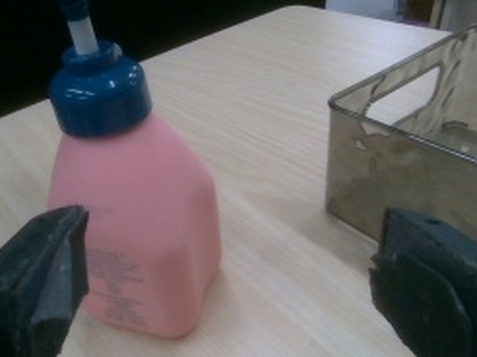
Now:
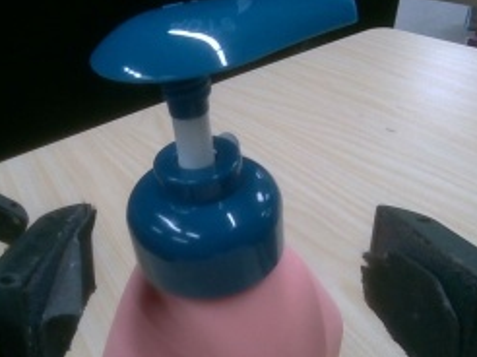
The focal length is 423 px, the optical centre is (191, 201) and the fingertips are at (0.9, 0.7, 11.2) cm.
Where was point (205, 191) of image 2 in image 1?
[93, 65]
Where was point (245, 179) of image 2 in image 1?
[121, 63]
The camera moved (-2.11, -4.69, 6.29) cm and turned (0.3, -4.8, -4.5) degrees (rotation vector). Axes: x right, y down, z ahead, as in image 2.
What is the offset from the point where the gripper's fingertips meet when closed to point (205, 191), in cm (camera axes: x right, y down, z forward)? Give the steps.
Same point in image 1: (93, 65)
Lens distortion: small
Corrected for the turn = (93, 65) rotated by (-0.3, 4.8, 4.5) degrees = (140, 64)
Disparity in y = 64 - 191 = -127 px
Pixels from centre = 64 - 201 = -137 px
Depth = (focal length · move down - pixels from centre · move ahead) / disparity = (423 · (-4.69) - (-137) · 6.29) / (-127) = (-1983.87 - (-861.73)) / (-127) = -1122.14 / (-127) = 8.8 cm
Right of the camera = (x - centre x) · depth / focal length = (205 - 191) · 8.8 / 423 = 0.3 cm
Down from the camera = (y - centre y) · depth / focal length = (191 - 201) · 8.8 / 423 = -0.2 cm
Offset = (right, down, depth) - fingertips = (0.3, -0.2, 8.8) - (0.9, 0.7, 11.2) = (-0.6, -0.9, -2.4) cm
Between the fingers? maybe
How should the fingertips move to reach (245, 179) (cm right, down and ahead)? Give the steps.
Same point in image 1: (121, 63)
Lens distortion: small
Corrected for the turn = (121, 63) rotated by (-0.3, 4.8, 4.5) degrees = (168, 63)
Disparity in y = 63 - 179 = -116 px
Pixels from centre = 63 - 201 = -138 px
Depth = (focal length · move down - pixels from centre · move ahead) / disparity = (423 · (-4.69) - (-138) · 6.29) / (-116) = (-1983.87 - (-868.02)) / (-116) = -1115.85 / (-116) = 9.6 cm
Right of the camera = (x - centre x) · depth / focal length = (245 - 191) · 9.6 / 423 = 1.2 cm
Down from the camera = (y - centre y) · depth / focal length = (179 - 201) · 9.6 / 423 = -0.5 cm
Offset = (right, down, depth) - fingertips = (1.2, -0.5, 9.6) - (0.9, 0.7, 11.2) = (0.3, -1.2, -1.6) cm
Between the fingers? maybe
